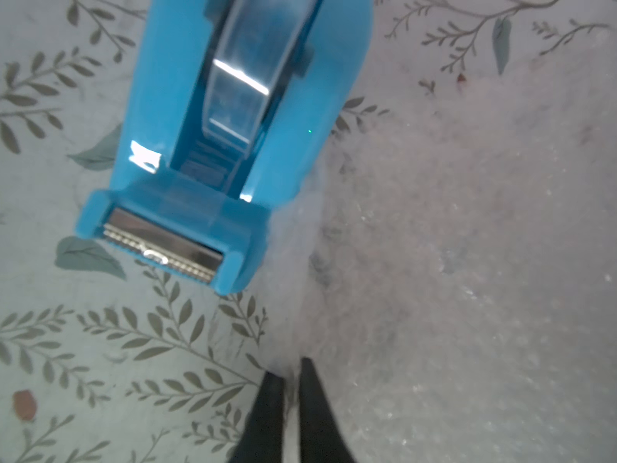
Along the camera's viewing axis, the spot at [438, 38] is 12.8cm out.
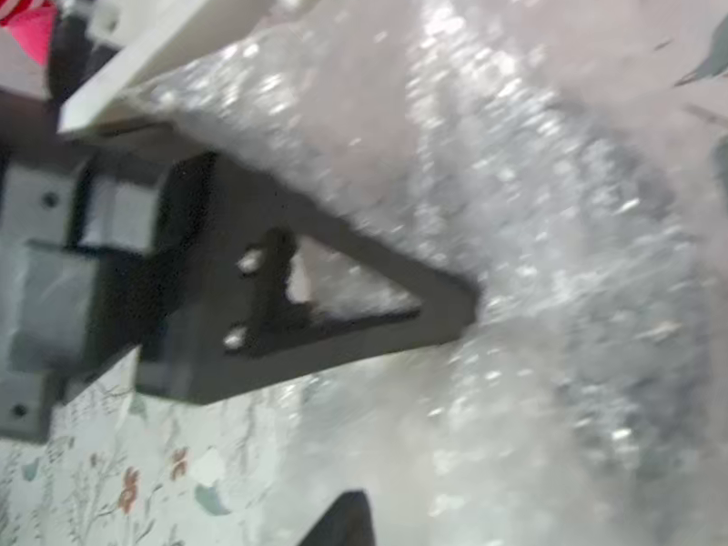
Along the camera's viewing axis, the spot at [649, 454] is 14.8cm out.
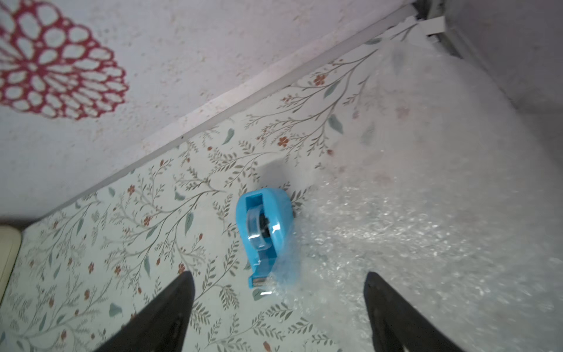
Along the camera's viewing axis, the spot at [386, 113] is 22.5cm out.
